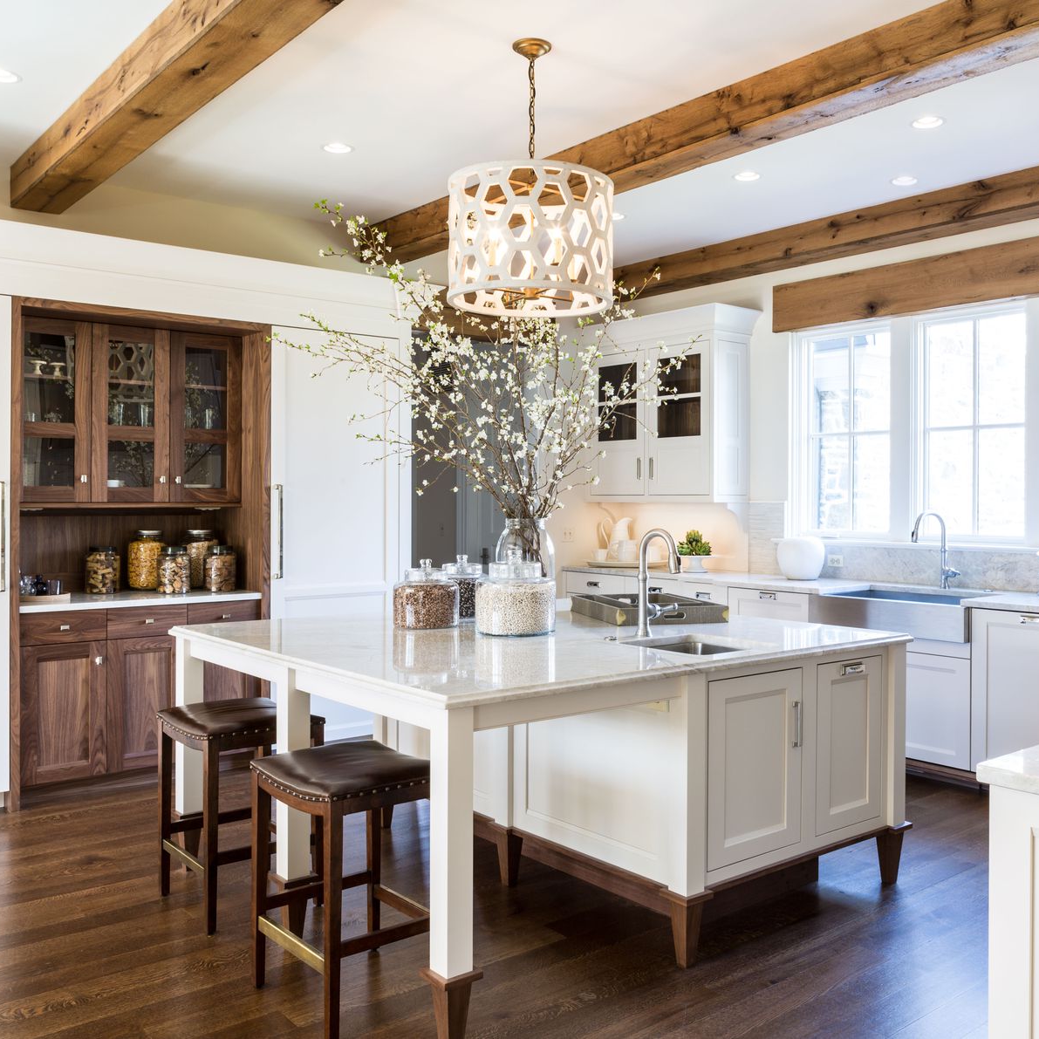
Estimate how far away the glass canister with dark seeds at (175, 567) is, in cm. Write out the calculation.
Edges: (173, 546), (173, 594)
Real size ≈ 24.0 cm
Size in the image = 594 - 546 = 48 px
Focal length ≈ 1010 px
Depth = focal length * real size / size in the image = 1010 * 24.0 / 48 = 505.0 cm
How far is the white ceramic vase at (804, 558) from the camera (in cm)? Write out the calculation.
Edges: (776, 556), (826, 556)
Real size ≈ 28.1 cm
Size in the image = 826 - 776 = 50 px
Depth = focal length * real size / size in the image = 1010 * 28.1 / 50 = 567.6 cm
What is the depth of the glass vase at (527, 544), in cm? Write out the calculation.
Edges: (489, 562), (555, 562)
Real size ≈ 21.9 cm
Size in the image = 555 - 489 = 66 px
Depth = focal length * real size / size in the image = 1010 * 21.9 / 66 = 335.1 cm
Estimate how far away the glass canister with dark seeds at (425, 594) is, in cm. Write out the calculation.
Edges: (427, 559), (427, 629)
Real size ≈ 23.9 cm
Size in the image = 629 - 559 = 70 px
Depth = focal length * real size / size in the image = 1010 * 23.9 / 70 = 344.8 cm
